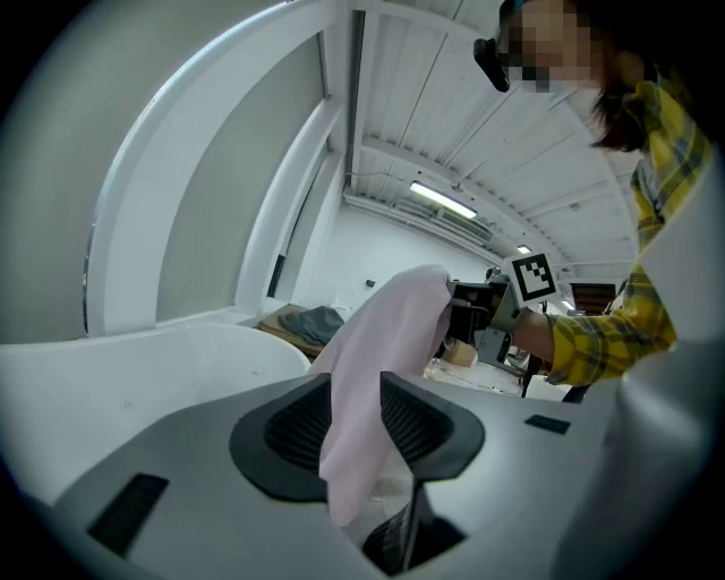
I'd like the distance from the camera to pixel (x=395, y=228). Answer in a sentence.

Seen from the camera, pixel (x=395, y=228) lies at a depth of 3.46 m.

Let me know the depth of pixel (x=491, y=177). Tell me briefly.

The distance between the lens and pixel (x=491, y=177) is 1.73 m.

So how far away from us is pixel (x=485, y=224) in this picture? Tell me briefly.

Pixel (x=485, y=224) lies at roughly 2.70 m from the camera.

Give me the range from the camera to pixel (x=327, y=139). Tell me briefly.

Judging by eye, pixel (x=327, y=139) is 1.71 m from the camera.

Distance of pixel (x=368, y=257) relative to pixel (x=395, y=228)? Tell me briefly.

As the crow flies, pixel (x=395, y=228) to pixel (x=368, y=257) is 0.88 m.

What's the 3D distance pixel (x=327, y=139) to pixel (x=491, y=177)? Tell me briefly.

As the crow flies, pixel (x=327, y=139) to pixel (x=491, y=177) is 2.24 m.

